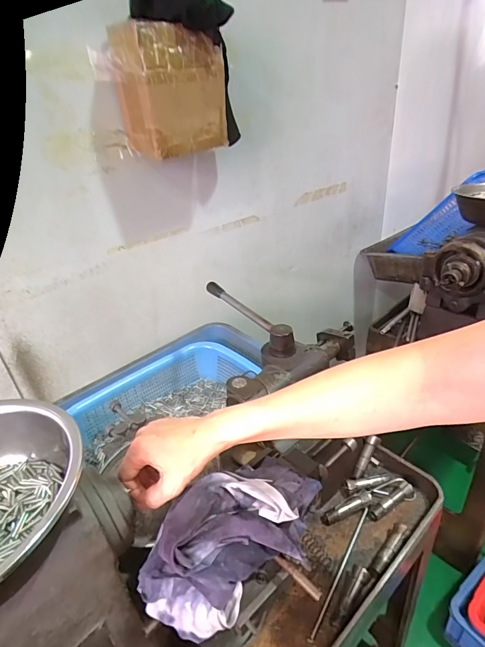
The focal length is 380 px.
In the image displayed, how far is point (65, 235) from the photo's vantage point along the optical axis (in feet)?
2.19

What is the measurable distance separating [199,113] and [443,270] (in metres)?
0.52

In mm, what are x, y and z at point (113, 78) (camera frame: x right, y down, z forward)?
(-205, -391, 600)

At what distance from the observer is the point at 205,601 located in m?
0.30

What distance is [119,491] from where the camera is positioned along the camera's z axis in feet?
1.15

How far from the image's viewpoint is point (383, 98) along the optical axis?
106.9cm

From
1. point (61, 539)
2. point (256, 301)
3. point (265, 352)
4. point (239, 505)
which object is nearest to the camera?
point (61, 539)

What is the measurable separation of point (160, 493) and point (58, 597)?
0.346ft

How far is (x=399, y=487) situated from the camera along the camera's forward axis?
0.59m

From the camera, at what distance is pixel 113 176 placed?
69.3 centimetres

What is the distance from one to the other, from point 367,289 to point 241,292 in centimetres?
63.5

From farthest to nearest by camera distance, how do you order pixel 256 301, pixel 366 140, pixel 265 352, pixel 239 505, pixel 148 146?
pixel 366 140, pixel 256 301, pixel 148 146, pixel 265 352, pixel 239 505

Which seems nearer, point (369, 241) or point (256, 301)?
point (256, 301)

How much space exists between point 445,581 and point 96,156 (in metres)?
1.36

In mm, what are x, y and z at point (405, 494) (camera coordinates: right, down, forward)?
(250, 264, 578)

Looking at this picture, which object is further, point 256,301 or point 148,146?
point 256,301

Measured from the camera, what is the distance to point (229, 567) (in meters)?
0.31

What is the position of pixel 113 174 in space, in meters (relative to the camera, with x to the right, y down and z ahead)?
(-0.237, -0.274, 0.690)

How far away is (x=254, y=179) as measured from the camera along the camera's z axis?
2.984ft

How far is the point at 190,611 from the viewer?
0.31 meters

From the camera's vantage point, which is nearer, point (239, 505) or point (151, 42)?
point (239, 505)

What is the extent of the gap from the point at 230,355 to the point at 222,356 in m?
0.02

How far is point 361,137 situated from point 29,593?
1.29m
